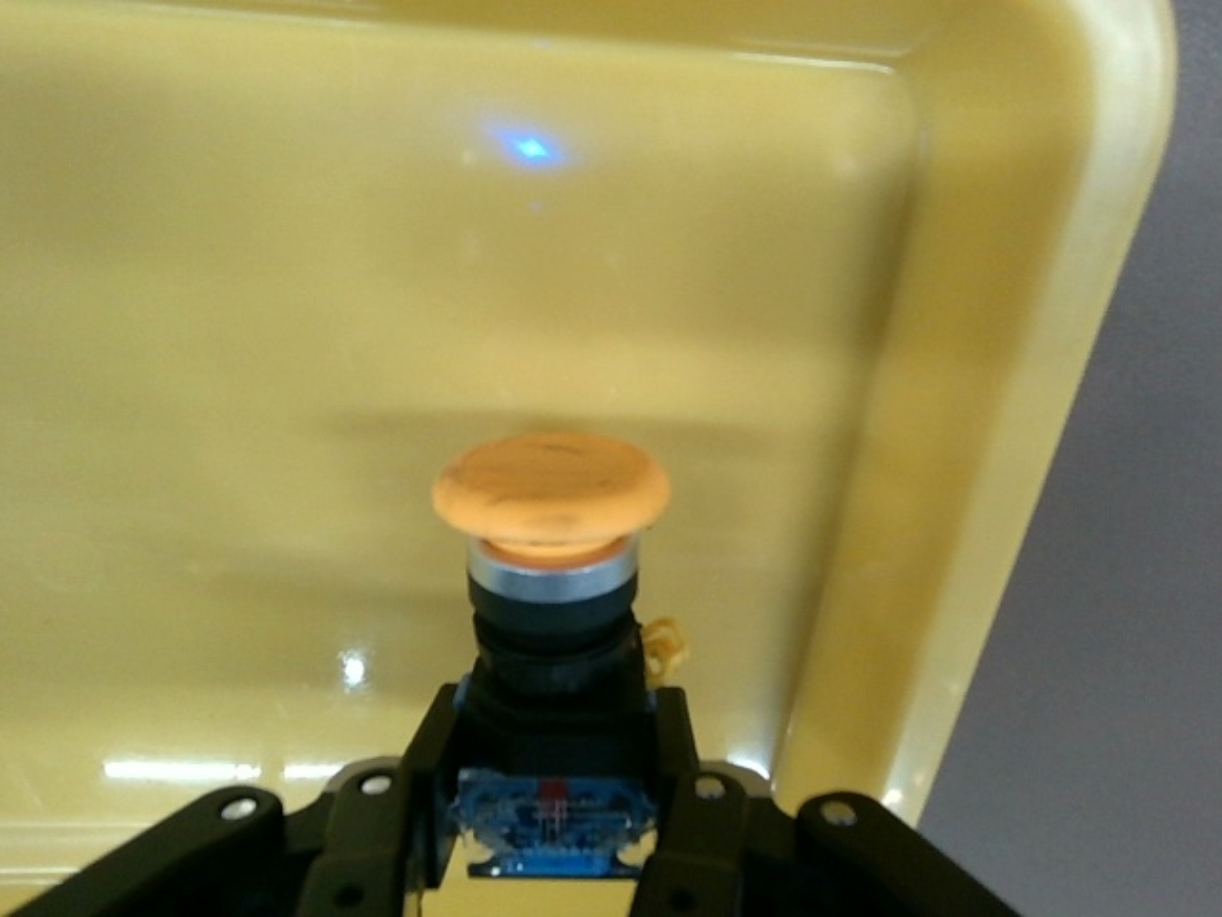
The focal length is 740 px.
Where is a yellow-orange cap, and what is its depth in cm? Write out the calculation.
Pixel: (541, 495)
Endpoints: (434, 506), (668, 486)
Span in pixels = sqrt((668 - 434)**2 + (506 - 486)**2) = 235 px
Physical span ~ 3.9 cm
Depth = focal length * physical span / span in pixels = 740 * 3.9 / 235 = 12.3 cm
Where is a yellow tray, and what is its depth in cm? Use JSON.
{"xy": [795, 247], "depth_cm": 14.1}
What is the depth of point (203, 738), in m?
0.188
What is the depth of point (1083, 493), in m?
0.166
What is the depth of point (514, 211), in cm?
13.5
